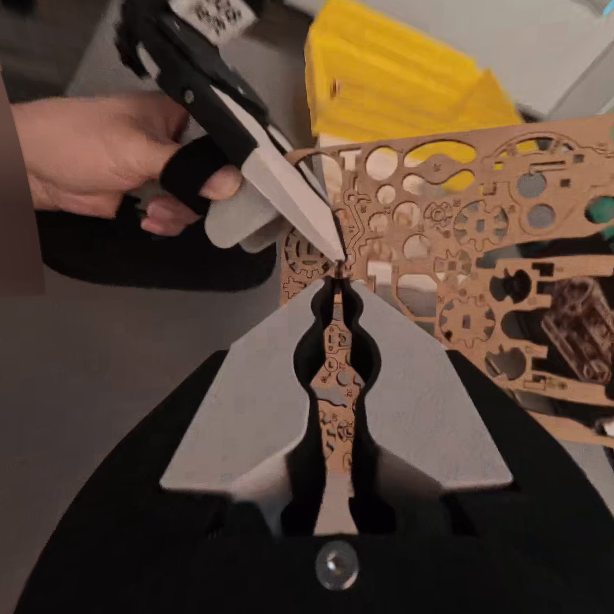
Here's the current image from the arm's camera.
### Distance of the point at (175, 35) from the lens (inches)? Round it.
7 inches.

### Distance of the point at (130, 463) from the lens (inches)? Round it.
3 inches.

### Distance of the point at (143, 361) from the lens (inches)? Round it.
11 inches.

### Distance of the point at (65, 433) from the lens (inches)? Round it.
10 inches.

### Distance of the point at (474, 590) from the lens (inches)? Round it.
2 inches.

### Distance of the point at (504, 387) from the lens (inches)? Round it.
6 inches.

